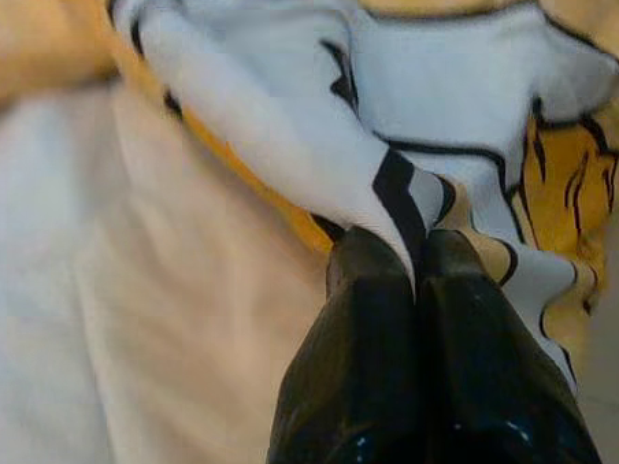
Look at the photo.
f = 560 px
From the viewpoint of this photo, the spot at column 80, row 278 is 6.7 in away.
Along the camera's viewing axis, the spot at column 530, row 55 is 8.2 in out.
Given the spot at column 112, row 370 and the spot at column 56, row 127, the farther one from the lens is the spot at column 56, row 127.
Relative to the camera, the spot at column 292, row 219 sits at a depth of 5.5 in.
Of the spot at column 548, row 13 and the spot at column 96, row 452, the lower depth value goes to the spot at column 96, row 452.
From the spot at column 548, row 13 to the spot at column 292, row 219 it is 6.4 in.
